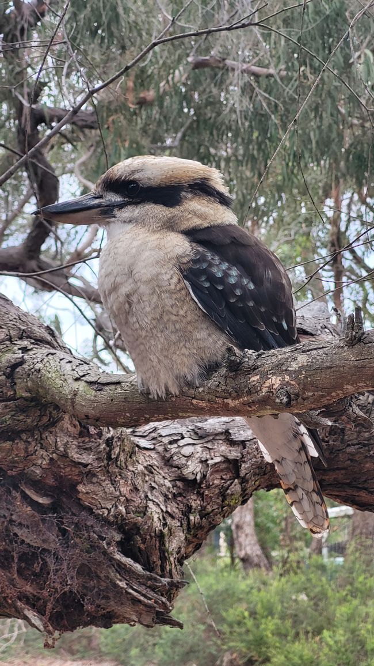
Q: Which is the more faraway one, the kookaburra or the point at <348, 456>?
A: point at <348, 456>
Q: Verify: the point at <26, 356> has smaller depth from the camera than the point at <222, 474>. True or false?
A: True.
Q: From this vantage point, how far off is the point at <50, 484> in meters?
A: 0.843
